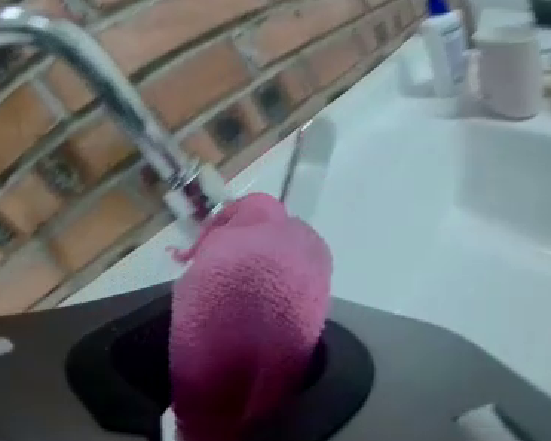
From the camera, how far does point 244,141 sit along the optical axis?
0.225 metres

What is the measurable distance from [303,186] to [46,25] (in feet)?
0.792

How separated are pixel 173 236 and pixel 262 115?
0.531 ft

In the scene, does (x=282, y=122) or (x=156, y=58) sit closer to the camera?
(x=156, y=58)

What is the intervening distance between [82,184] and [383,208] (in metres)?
0.277

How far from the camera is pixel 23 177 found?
0.114 meters

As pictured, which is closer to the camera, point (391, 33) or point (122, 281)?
point (122, 281)

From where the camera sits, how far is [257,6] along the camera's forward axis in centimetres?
16.9

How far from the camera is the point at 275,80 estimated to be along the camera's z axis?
21.7 centimetres

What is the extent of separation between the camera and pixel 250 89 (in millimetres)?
204

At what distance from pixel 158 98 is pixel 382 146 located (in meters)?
0.246

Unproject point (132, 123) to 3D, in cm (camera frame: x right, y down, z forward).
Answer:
(-8.0, -5.3, 10.2)

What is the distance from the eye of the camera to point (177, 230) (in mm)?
219

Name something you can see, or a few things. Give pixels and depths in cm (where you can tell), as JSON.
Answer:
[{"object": "white mug", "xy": [511, 70]}, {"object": "soap pump bottle", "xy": [440, 36]}, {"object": "chrome gooseneck faucet", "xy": [36, 27], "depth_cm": 4.3}, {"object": "pink cloth", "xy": [248, 311]}]

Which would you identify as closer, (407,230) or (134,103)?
(134,103)

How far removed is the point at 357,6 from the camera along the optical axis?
243 mm

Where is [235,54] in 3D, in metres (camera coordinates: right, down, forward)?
(-0.033, -0.162, 0.179)

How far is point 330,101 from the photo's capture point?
276 millimetres
